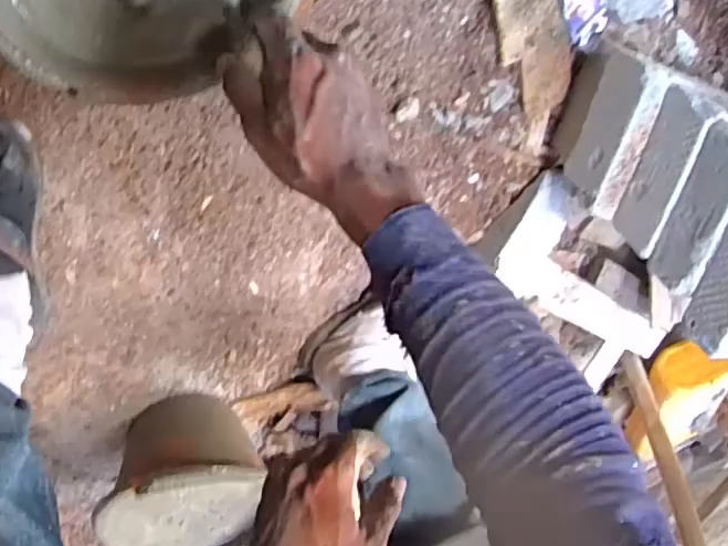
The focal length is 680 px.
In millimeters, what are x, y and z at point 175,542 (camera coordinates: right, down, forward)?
(-236, 382, 871)

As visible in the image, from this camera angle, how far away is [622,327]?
3.722 ft

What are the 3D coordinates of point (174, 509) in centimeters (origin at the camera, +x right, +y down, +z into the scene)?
(-22.2, 30.7, 80.9)

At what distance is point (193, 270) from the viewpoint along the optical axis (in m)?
0.782

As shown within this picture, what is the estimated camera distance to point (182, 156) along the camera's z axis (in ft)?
2.286

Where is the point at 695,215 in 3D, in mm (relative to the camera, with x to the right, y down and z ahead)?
(403, -50, 740)

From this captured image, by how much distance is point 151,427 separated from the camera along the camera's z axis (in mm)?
834

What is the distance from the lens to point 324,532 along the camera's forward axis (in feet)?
1.374

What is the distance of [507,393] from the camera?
14.71 inches

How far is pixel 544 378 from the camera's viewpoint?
0.372 metres

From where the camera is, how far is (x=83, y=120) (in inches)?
24.67

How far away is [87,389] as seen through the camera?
0.814 meters
